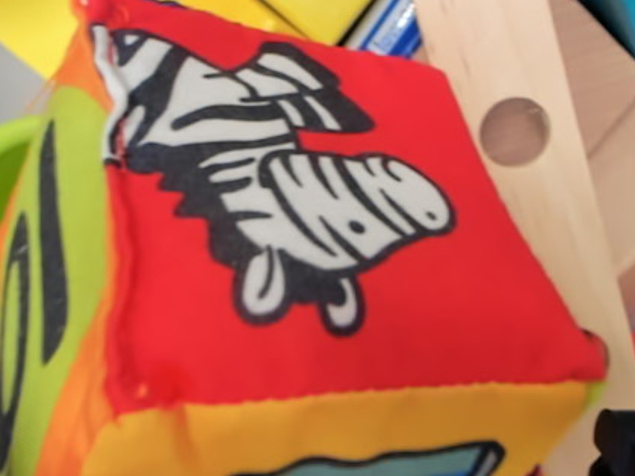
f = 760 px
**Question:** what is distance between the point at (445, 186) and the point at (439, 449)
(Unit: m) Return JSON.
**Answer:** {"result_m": 0.039}

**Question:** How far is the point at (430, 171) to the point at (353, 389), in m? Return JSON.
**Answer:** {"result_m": 0.042}

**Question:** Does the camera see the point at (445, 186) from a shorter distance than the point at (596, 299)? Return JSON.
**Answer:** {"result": true}

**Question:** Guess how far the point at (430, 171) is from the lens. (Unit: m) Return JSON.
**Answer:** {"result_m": 0.119}

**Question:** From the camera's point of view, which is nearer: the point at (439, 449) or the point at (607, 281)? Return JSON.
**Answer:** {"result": "point at (439, 449)"}

